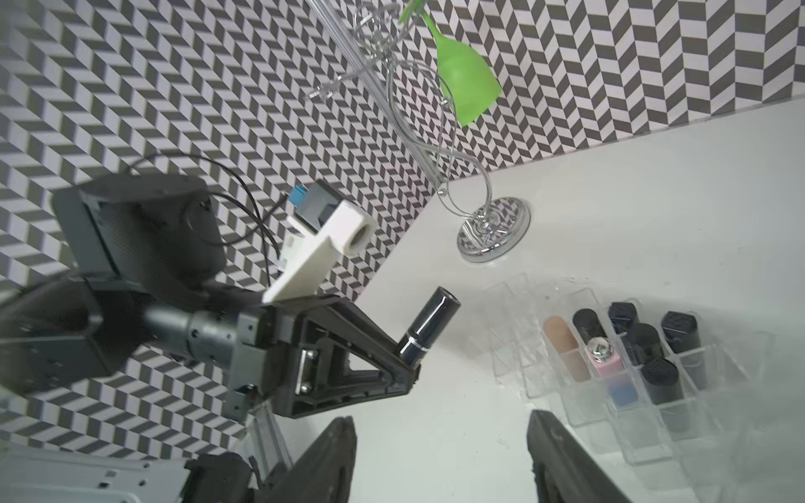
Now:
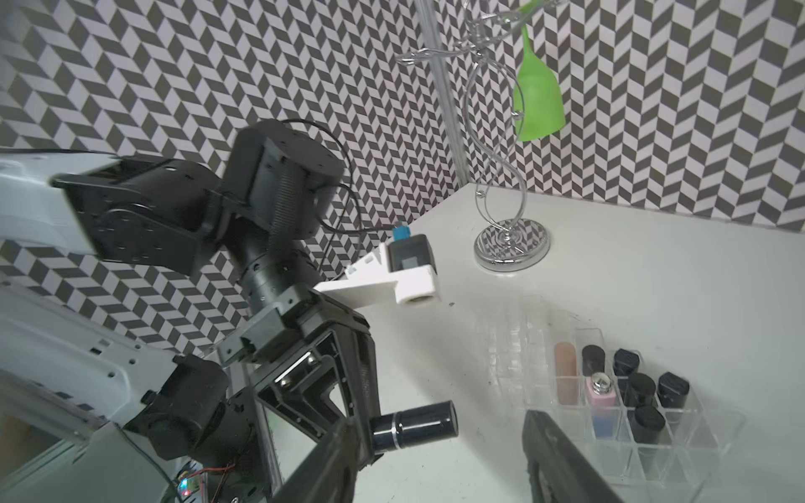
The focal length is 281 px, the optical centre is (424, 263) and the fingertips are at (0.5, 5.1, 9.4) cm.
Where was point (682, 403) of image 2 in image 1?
[697, 341]
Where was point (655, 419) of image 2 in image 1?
[667, 371]
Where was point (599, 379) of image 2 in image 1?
[597, 345]
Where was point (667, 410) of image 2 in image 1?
[681, 355]
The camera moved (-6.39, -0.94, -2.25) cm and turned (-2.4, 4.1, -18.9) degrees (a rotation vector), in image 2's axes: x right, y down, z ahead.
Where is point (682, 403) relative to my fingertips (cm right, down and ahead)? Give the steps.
In image 1: (697, 341)
Lens distortion: small
Without the rotation = (697, 341) rotated by (2.4, -4.1, 18.9) degrees = (623, 399)
Disparity in x = 623 - 682 = -59 px
Pixels from centre = 623 - 424 = 199 px
Depth = (focal length * move right - pixels from centre * move ahead) / disparity = (281 * (-6.39) - 199 * (-2.25)) / (-59) = (-1795.59 - (-447.75)) / (-59) = -1347.84 / (-59) = 22.8 cm
Right of the camera: about 20.9 cm
Down from the camera: about 10.6 cm
From the fingertips = (right, down, depth) - fingertips = (20.9, 10.6, 22.8) - (0.5, 5.1, 9.4) = (20.4, 5.5, 13.4) cm
Between the fingers? no
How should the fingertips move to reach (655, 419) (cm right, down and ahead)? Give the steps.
In image 1: (667, 371)
Lens distortion: small
Without the rotation = (667, 371) rotated by (2.4, -4.1, 18.9) degrees = (588, 417)
Disparity in x = 588 - 655 = -67 px
Pixels from centre = 588 - 424 = 164 px
Depth = (focal length * move right - pixels from centre * move ahead) / disparity = (281 * (-6.39) - 164 * (-2.25)) / (-67) = (-1795.59 - (-369)) / (-67) = -1426.59 / (-67) = 21.3 cm
Right of the camera: about 17.5 cm
Down from the camera: about 11.0 cm
From the fingertips = (right, down, depth) - fingertips = (17.5, 11.0, 21.3) - (0.5, 5.1, 9.4) = (17.0, 5.9, 11.9) cm
Between the fingers? no
